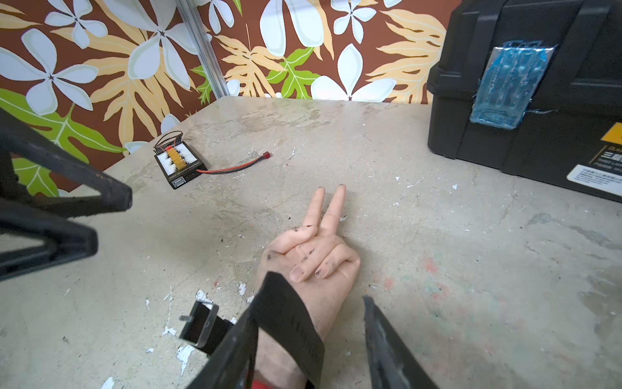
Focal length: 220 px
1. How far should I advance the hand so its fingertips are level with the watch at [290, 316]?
7 millimetres
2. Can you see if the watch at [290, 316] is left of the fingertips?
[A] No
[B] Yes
B
